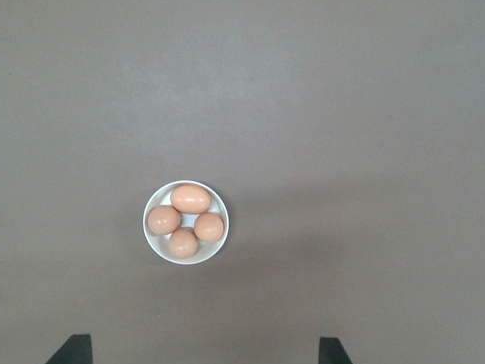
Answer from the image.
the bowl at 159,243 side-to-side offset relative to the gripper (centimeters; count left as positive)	9.2
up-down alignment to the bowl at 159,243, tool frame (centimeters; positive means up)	-4.1
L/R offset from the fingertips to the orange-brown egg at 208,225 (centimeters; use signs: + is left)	2.2
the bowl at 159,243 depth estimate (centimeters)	55.3
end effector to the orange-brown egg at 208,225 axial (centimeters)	37.8
